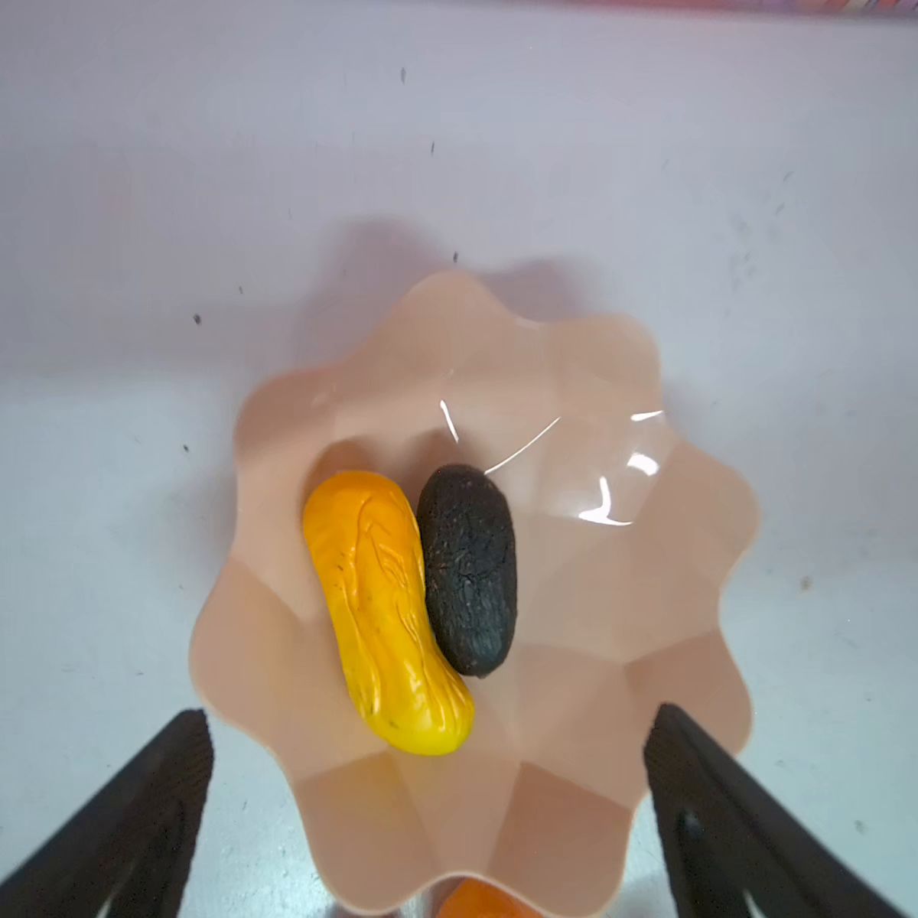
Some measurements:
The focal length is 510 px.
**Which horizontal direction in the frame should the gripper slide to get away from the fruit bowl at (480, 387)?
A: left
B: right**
A

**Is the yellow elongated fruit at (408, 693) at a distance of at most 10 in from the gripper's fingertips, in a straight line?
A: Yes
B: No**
A

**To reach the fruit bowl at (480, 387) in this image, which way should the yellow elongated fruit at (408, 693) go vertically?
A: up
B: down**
A

